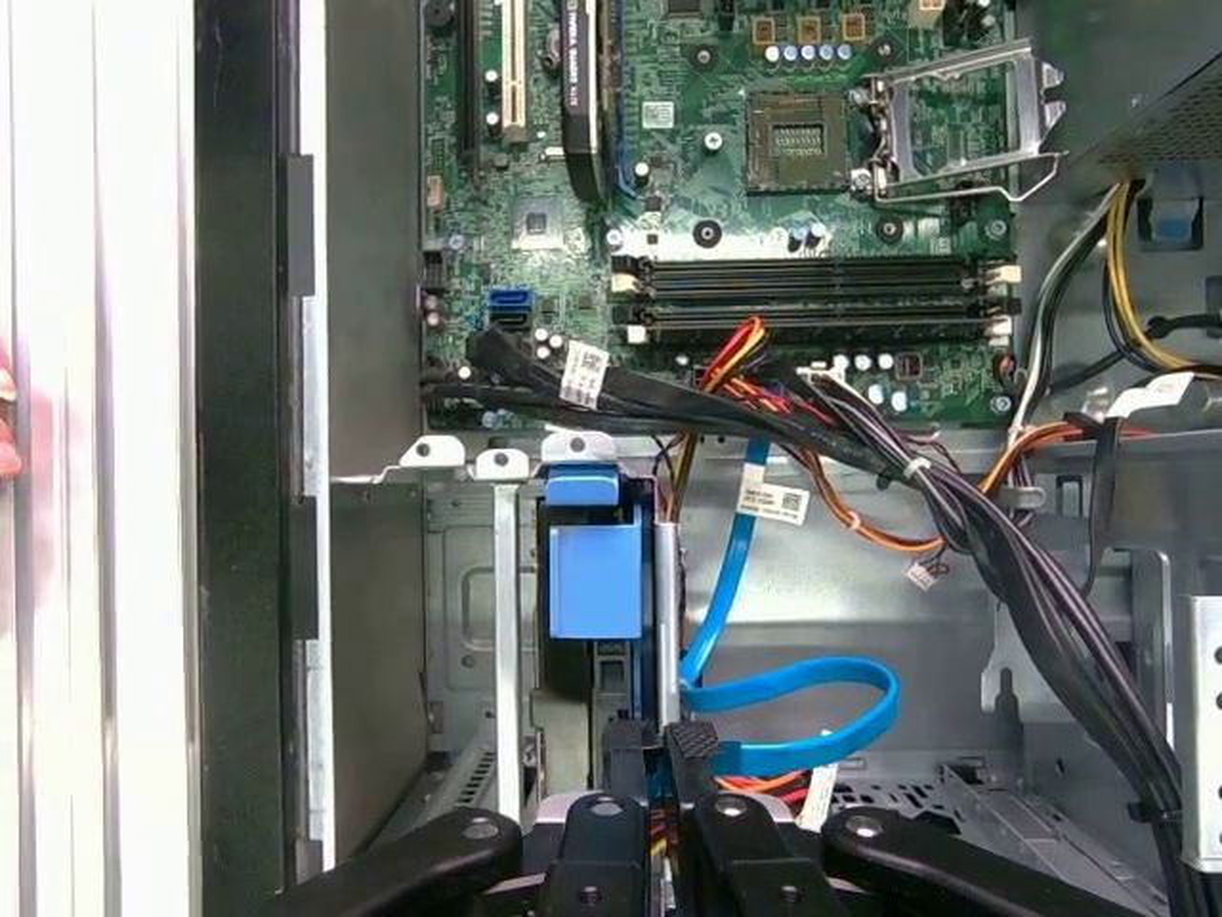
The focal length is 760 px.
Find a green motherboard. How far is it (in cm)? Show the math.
Pixel: (732, 132)
Endpoints: (425, 208), (1009, 212)
Span in pixels = √((1009 - 425)² + (212 - 208)²) = 584 px
Actual span ≈ 24.2 cm
Depth = focal length × actual span / span in pixels = 760 × 24.2 / 584 = 31.5 cm
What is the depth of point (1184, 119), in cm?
24.5
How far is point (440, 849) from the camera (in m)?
0.101
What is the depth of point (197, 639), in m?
0.162
